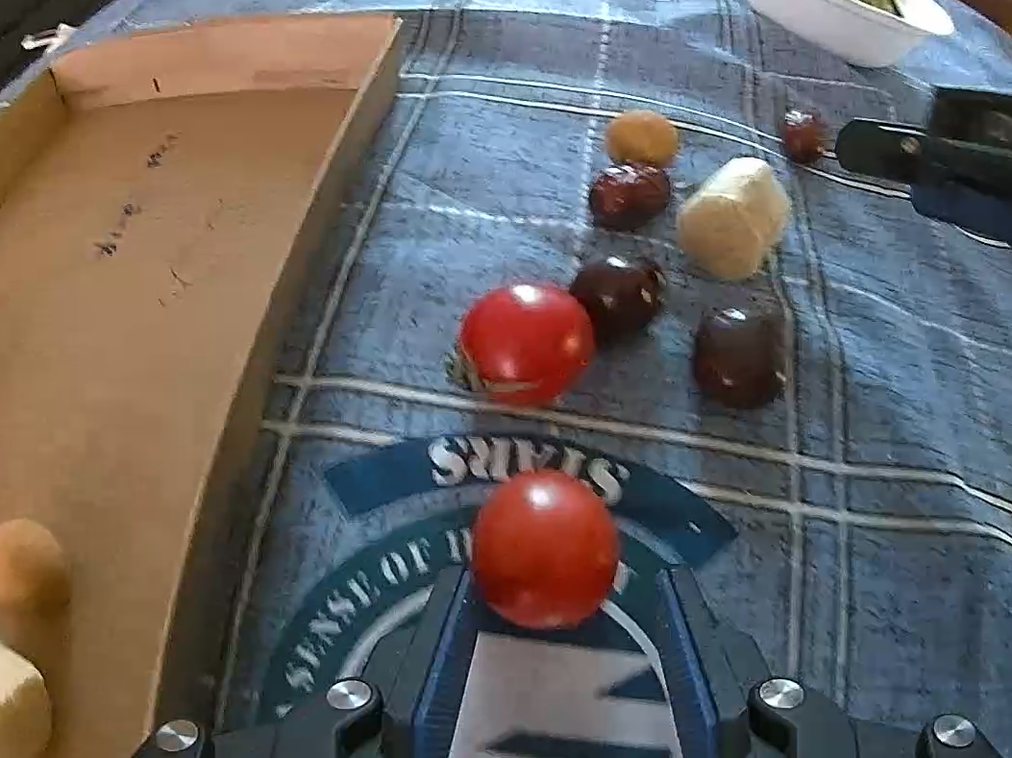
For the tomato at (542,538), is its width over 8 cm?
no
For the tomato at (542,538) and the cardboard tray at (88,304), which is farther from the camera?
Probably the cardboard tray.
